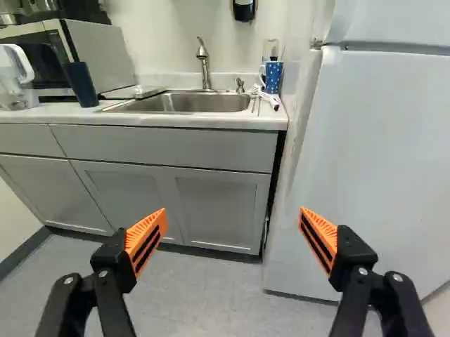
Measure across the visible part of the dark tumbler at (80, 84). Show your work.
Physical span ≈ 7.8 cm
Endpoints: (72, 88), (91, 81)
Span in the image = √((91 − 72)² + (88 − 81)²) = 20 px
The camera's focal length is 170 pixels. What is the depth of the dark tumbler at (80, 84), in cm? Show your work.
Depth = focal length × physical span ÷ span in the image = 170 × 7.8 ÷ 20 = 66.3 cm
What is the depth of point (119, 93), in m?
0.902
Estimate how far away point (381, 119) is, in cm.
34.5
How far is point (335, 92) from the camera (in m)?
0.329
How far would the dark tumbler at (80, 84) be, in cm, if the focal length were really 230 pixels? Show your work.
Depth = focal length × physical span ÷ span in the image = 230 × 7.8 ÷ 20 = 89.7 cm
